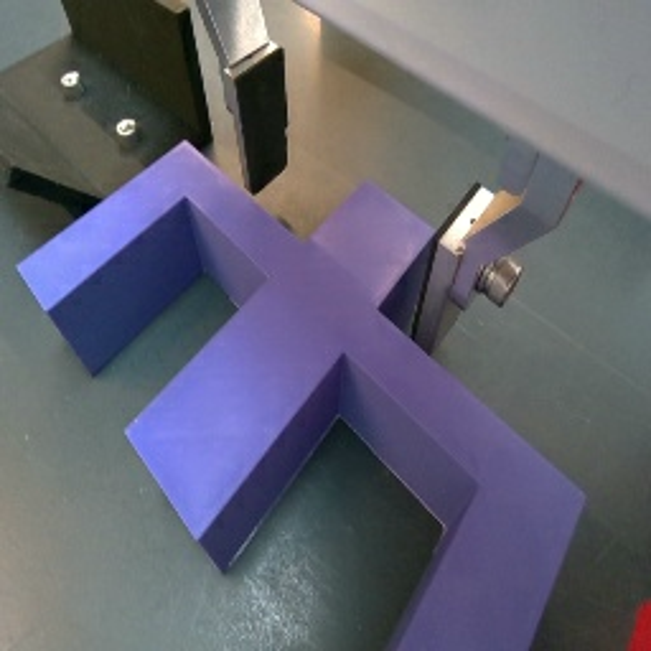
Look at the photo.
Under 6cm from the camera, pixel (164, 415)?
No.
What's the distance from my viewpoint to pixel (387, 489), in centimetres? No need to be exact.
~12cm.
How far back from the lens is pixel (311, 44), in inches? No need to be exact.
~10in.
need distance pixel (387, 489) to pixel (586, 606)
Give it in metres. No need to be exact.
~0.06m.
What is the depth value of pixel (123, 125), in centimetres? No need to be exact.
~19cm.
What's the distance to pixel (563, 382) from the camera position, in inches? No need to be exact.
~6in.
